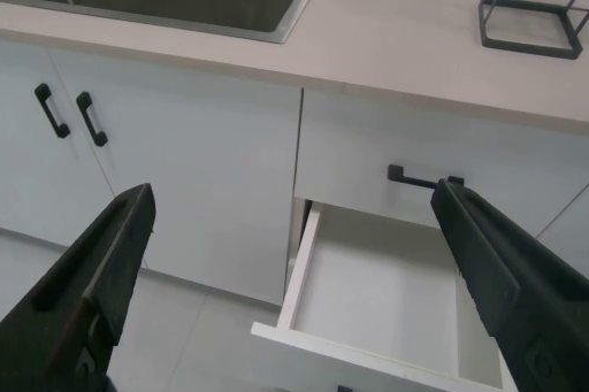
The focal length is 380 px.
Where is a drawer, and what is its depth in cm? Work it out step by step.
Pixel: (528, 166)
Edge pixels: (299, 143), (576, 194)
Apparent size = √((576 − 299)² + (194 − 143)²) = 282 px
True size ≈ 36.1 cm
Depth = focal length × true size / apparent size = 380 × 36.1 / 282 = 48.6 cm
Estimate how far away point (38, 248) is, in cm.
114.1
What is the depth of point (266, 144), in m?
0.544
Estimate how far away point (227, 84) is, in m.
0.479
